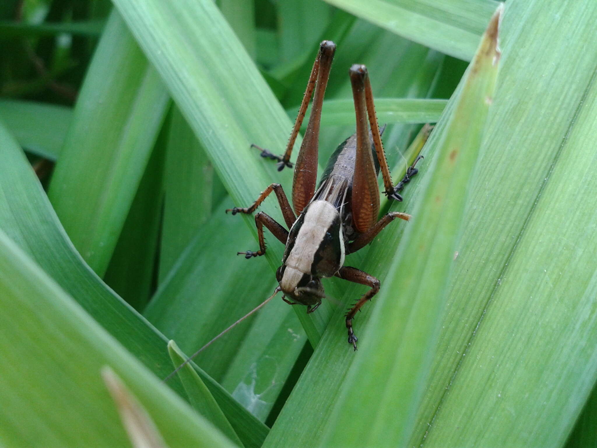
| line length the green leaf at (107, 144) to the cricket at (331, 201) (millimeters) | 24 |
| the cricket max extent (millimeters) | 27 |
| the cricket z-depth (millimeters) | 49 |
